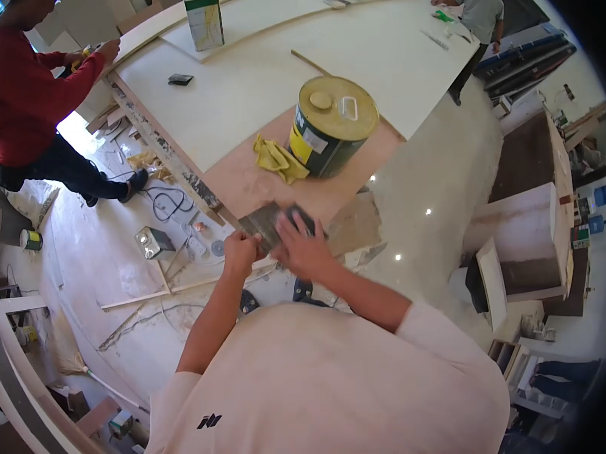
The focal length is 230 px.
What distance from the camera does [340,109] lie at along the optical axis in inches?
16.05

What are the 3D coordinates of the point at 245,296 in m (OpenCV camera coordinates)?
(-0.321, 0.392, 1.252)

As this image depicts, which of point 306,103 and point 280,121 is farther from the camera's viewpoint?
point 280,121

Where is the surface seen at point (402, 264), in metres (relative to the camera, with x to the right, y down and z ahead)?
(0.738, 0.274, 1.599)

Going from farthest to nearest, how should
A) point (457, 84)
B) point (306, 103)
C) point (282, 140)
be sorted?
point (457, 84) > point (282, 140) > point (306, 103)

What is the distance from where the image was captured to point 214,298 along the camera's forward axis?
15.37 inches

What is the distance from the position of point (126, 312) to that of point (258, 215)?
1.302m

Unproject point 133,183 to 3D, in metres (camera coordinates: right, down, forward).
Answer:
(-1.055, -0.283, 1.165)

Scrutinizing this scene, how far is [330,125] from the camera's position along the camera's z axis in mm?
391

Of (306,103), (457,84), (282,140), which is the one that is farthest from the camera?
(457,84)

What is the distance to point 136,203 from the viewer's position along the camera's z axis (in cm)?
121.6

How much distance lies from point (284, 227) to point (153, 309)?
1.179 meters

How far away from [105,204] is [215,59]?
4.115 feet

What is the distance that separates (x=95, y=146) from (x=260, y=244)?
5.861 feet

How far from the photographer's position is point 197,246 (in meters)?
1.255

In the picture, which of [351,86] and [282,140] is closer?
[351,86]

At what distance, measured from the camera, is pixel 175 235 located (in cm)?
121.9

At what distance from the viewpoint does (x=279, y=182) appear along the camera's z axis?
56.1 centimetres

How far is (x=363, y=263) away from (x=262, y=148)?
1096mm

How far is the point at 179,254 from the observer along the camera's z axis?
1.230m

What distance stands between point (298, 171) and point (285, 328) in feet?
1.191

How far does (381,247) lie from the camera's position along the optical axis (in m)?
1.435
